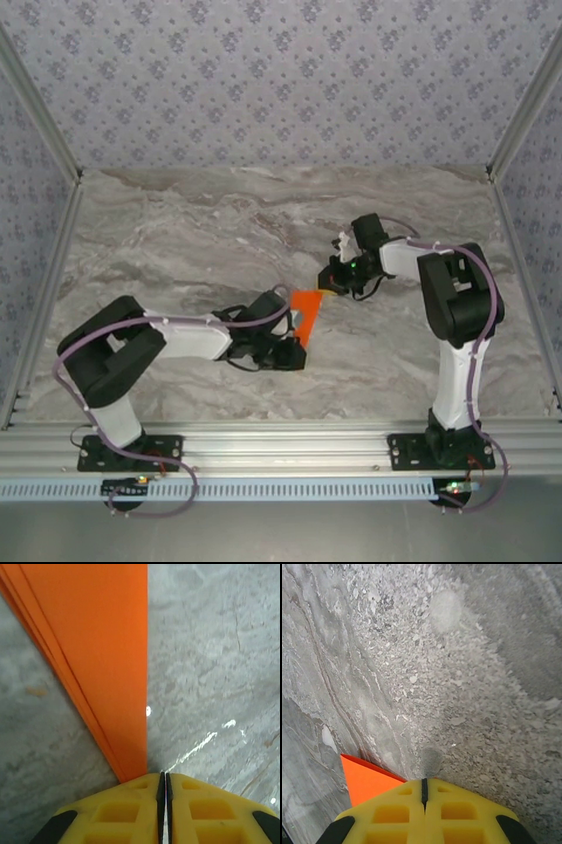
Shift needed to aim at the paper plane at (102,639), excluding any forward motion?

left: 17 mm; up: 57 mm

